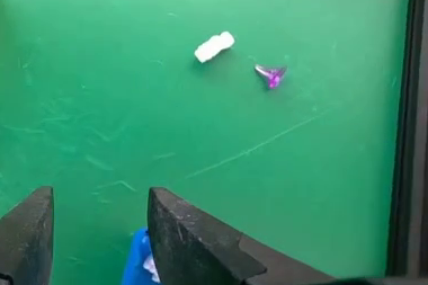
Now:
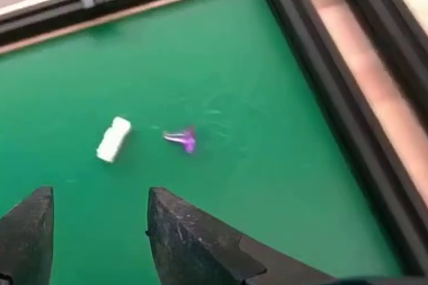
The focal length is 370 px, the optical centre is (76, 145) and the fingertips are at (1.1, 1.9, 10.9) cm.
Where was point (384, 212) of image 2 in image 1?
[404, 201]
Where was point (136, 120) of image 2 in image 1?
[239, 43]
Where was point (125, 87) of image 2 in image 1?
[244, 14]
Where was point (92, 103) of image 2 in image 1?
[211, 11]
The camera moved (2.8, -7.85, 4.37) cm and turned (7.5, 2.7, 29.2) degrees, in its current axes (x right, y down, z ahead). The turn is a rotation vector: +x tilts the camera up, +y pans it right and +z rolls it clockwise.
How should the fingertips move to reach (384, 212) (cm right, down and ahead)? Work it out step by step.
Same point in image 1: (404, 201)
Lens distortion: small
With the camera's turn undone = (404, 201) rotated by (-7.5, -2.7, -29.2) degrees = (372, 88)
Parallax in y = 88 - 212 = -124 px
Pixels from centre = 88 - 145 = -57 px
Depth = (focal length * move down - pixels from centre * move ahead) / parallax = (370 * (-7.85) - (-57) * 4.37) / (-124) = (-2904.5 - (-249.09)) / (-124) = -2655.41 / (-124) = 21.4 cm
Right of the camera ≈ 18.1 cm
Down from the camera ≈ 3.9 cm
Offset = (right, down, depth) - fingertips = (18.1, 3.9, 21.4) - (1.1, 1.9, 10.9) = (17.0, 2.0, 10.5) cm
Is that point where the fingertips would close? no
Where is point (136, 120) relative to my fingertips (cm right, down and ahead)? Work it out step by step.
Same point in image 1: (239, 43)
Lens distortion: small
With the camera's turn undone = (239, 43) rotated by (-7.5, -2.7, -29.2) degrees = (159, 35)
Parallax in y = 35 - 120 = -85 px
Pixels from centre = 35 - 145 = -110 px
Depth = (focal length * move down - pixels from centre * move ahead) / parallax = (370 * (-7.85) - (-110) * 4.37) / (-85) = (-2904.5 - (-480.7)) / (-85) = -2423.8 / (-85) = 28.5 cm
Right of the camera = (x - centre x) * depth / focal length = (136 - 76) * 28.5 / 370 = 4.6 cm
Down from the camera = (y - centre y) * depth / focal length = (120 - 145) * 28.5 / 370 = -1.9 cm
Offset = (right, down, depth) - fingertips = (4.6, -1.9, 28.5) - (1.1, 1.9, 10.9) = (3.5, -3.8, 17.6) cm
Is that point where the fingertips would close? no
